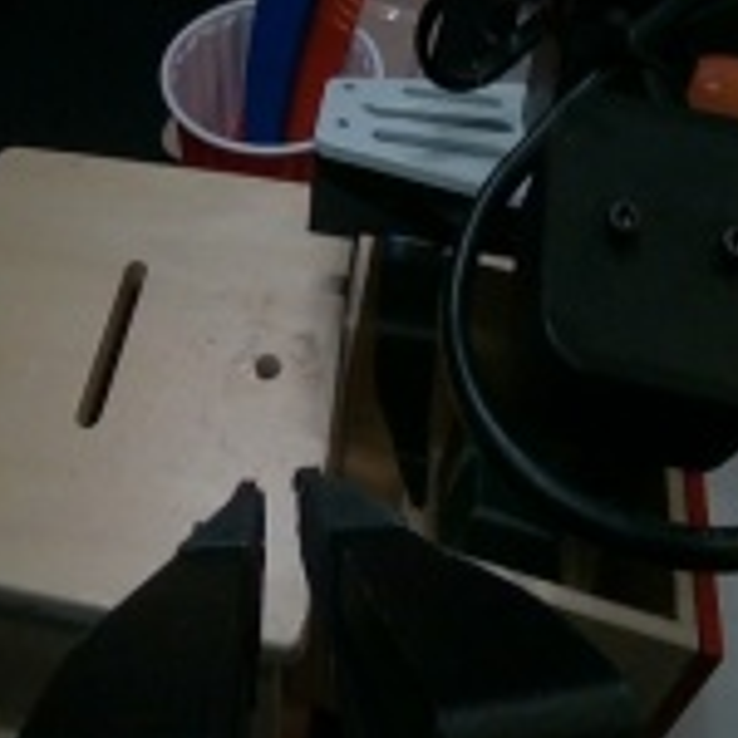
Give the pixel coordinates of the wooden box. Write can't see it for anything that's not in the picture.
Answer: (130, 371)
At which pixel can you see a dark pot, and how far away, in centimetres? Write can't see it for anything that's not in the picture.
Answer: can't see it
